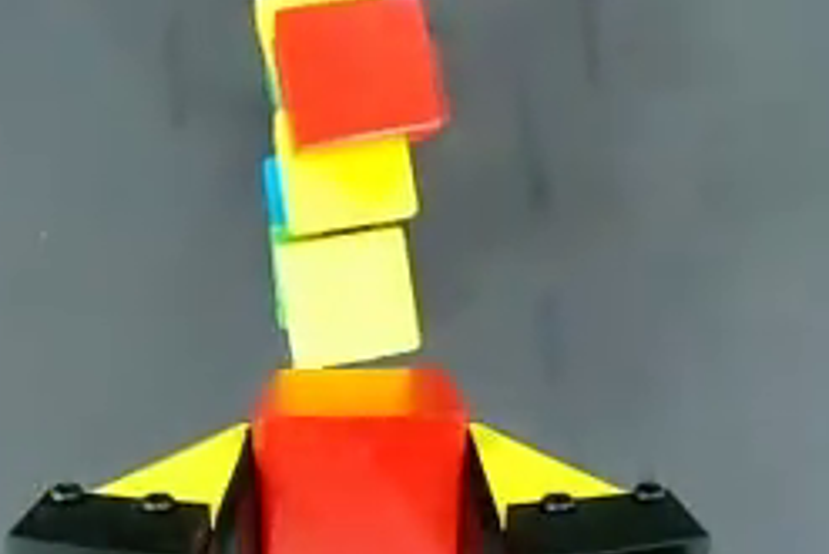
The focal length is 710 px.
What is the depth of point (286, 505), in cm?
9.5
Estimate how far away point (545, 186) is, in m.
0.269
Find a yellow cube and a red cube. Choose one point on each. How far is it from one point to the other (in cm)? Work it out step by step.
Yellow cube: at (344, 283), depth: about 16.4 cm
Red cube: at (357, 75), depth: about 14.0 cm
Offset in the image plane: about 4.5 cm
Depth offset = 16.4 - 14.0 = 2.4 cm
Total distance = sqrt(offset in the image plane^2 + depth offset^2) = sqrt(4.5^2 + 2.4^2) = 5.1 cm
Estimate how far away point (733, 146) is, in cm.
28.5
